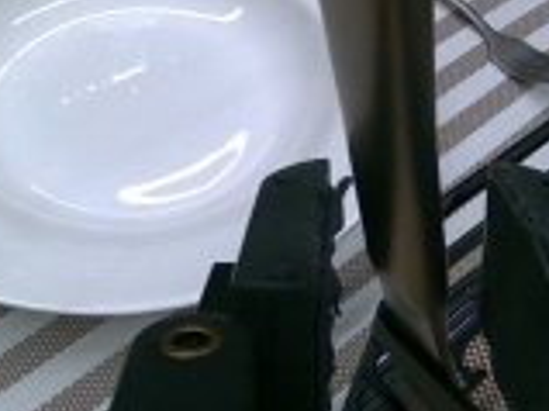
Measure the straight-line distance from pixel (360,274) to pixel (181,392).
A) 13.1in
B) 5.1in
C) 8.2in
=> C) 8.2in
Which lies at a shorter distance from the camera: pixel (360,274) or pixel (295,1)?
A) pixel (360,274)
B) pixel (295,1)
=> A) pixel (360,274)
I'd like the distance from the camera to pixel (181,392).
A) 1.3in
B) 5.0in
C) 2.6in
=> C) 2.6in
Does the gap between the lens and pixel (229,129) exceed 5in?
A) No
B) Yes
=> B) Yes
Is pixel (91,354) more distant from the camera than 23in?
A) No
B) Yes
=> A) No
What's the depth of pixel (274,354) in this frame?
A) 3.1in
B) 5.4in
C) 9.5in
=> A) 3.1in
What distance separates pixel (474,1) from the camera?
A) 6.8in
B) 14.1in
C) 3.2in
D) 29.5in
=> B) 14.1in
